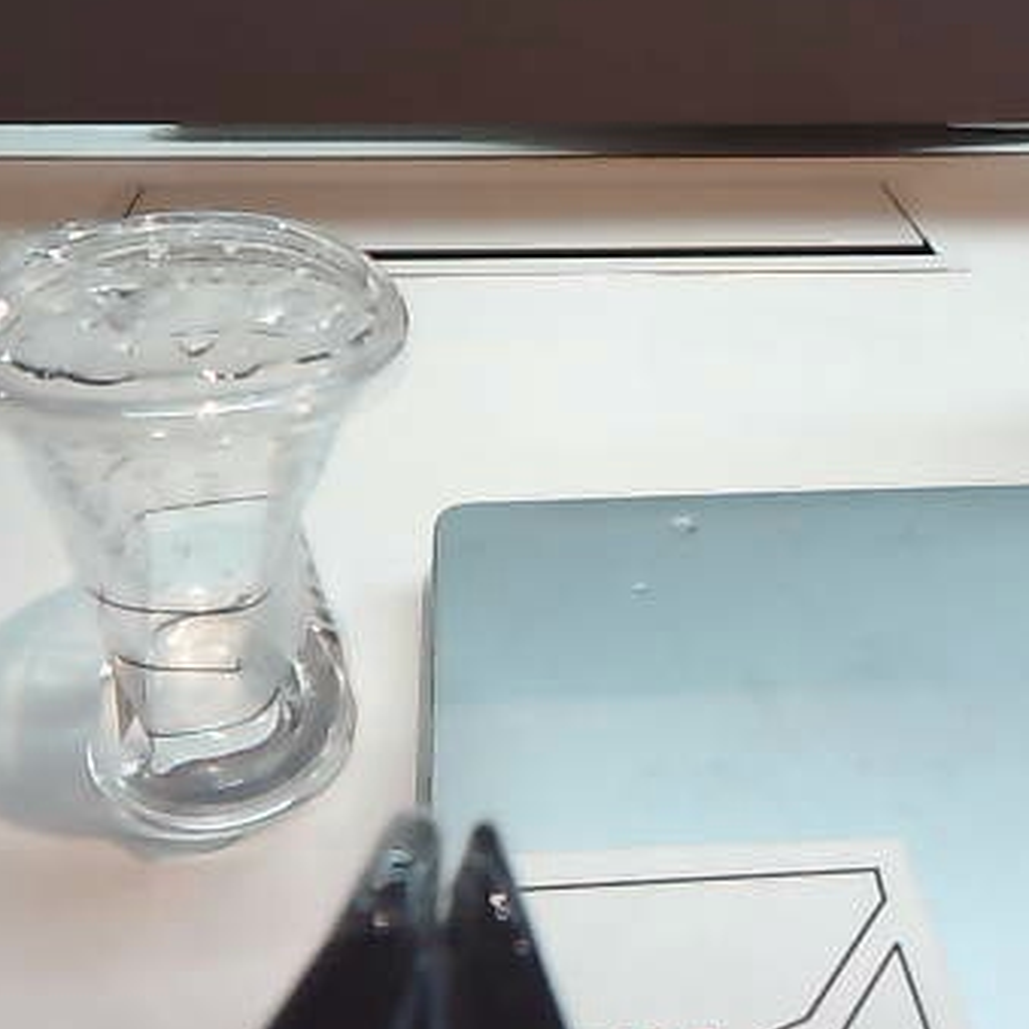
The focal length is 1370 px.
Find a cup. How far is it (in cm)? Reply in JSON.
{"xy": [171, 362], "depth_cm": 26.6}
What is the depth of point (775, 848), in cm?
30.0
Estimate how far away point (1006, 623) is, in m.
0.370
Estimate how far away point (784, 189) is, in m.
0.721
